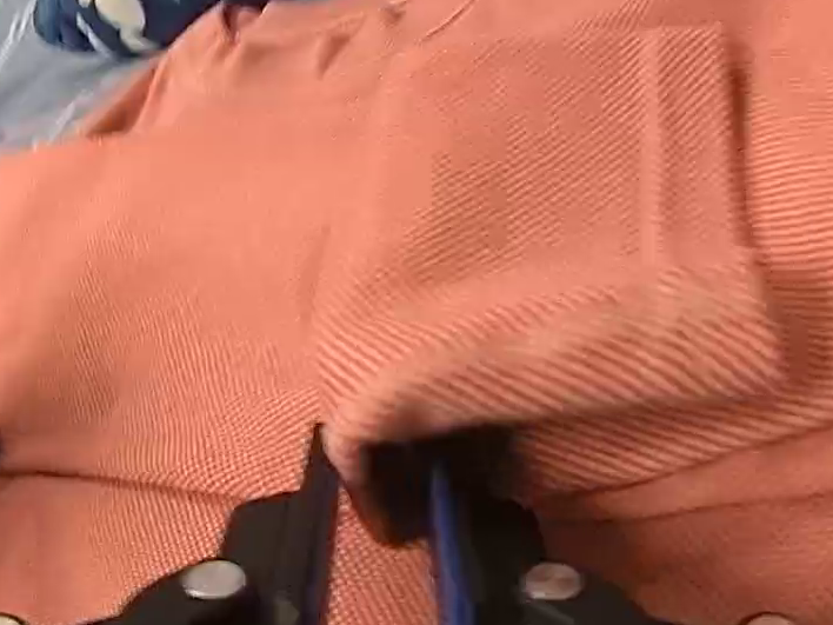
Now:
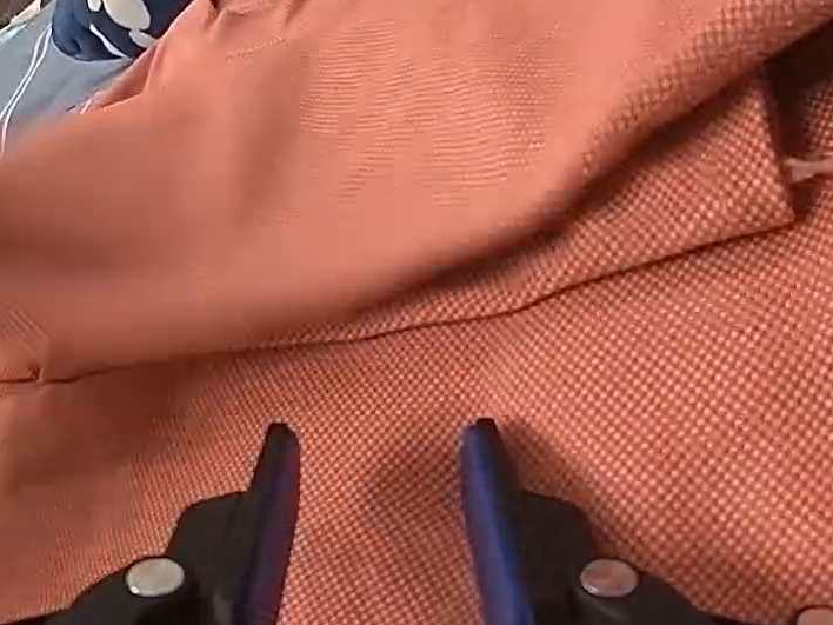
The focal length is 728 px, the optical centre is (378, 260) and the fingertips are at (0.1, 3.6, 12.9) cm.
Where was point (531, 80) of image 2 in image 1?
[646, 216]
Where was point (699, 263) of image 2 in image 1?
out of view
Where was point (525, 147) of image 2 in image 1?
[646, 305]
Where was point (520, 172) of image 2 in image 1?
[641, 336]
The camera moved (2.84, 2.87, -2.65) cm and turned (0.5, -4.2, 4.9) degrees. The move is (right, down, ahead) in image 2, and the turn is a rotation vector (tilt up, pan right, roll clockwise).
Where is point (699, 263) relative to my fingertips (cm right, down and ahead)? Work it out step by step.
Match in image 1: out of view, so can't triangulate
Depth ≈ 10.7 cm
Right of the camera ≈ 5.1 cm
Down from the camera ≈ 0.1 cm
Offset = (right, down, depth) - fingertips = (5.1, 0.1, 10.7) - (0.1, 3.6, 12.9) = (5.0, -3.5, -2.2) cm
Is that point where the fingertips would close? no
